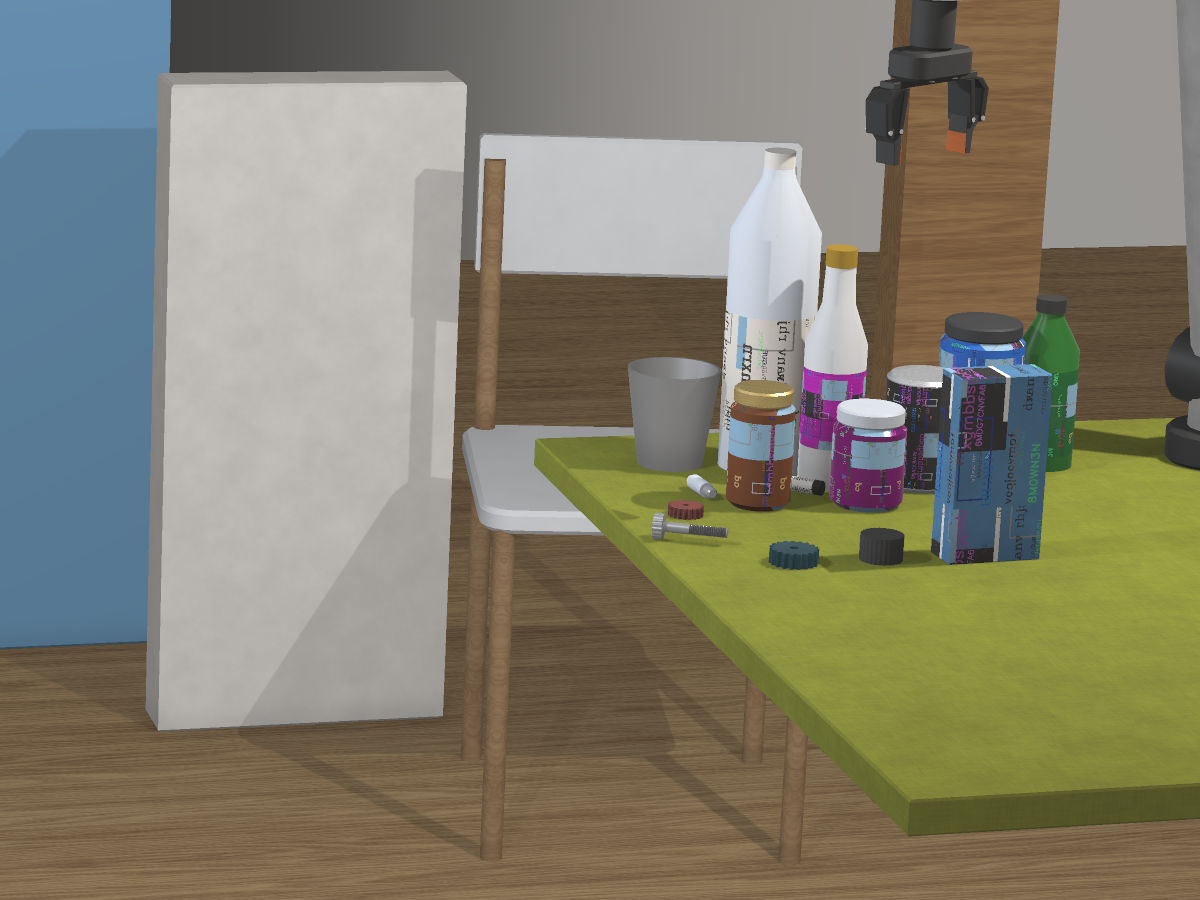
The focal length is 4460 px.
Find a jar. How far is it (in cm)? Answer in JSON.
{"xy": [868, 455], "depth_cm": 416.1}
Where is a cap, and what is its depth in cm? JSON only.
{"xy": [881, 546], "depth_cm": 401.0}
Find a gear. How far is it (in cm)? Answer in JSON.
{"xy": [686, 510], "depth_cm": 412.8}
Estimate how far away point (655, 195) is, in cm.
579.9
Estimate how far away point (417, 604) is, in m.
6.08
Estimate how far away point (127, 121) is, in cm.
618.9
